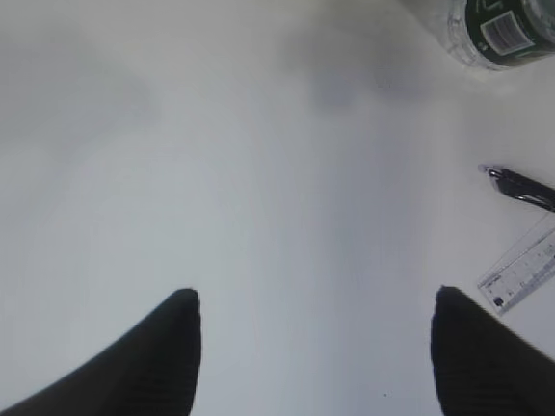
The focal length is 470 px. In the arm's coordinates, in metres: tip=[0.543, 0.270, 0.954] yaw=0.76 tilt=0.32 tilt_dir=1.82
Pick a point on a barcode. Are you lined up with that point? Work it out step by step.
Barcode: at (503, 32)
Spot straight below the gripper: (267, 219)
Error right in the image ≈ 0.118 m
Error up in the image ≈ 0.106 m
Image right, in the arm's axes = (cos(yaw), sin(yaw)) = (cos(0.76), sin(0.76)) = (0.725, 0.689)
Image up, in the arm's axes = (-sin(yaw), cos(yaw)) = (-0.689, 0.725)
Move = error right × image right + error up × image up = 0.118 × (0.725, 0.689) + 0.106 × (-0.689, 0.725) = (0.013, 0.158) m
Target = tip + move = (0.543, 0.270) + (0.013, 0.158) = (0.556, 0.428) m
Length of the move = √(0.013² + 0.158²) = 0.159 m
Lined up (within 0.02 m)? 0.159 ≥ 0.02, so no
